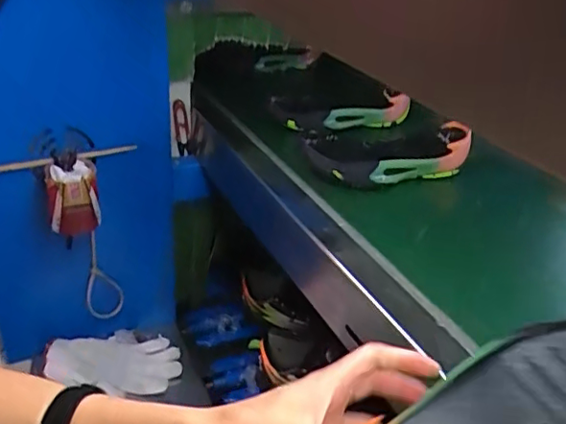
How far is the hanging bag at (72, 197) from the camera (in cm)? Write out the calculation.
Opposite edges: (77, 158), (77, 234)
Physical size: about 10.4 cm
Apparent size = 234 - 158 = 76 px
Focal length: about 570 px
Distance from the camera = focal length * physical size / apparent size = 570 * 10.4 / 76 = 78.0 cm
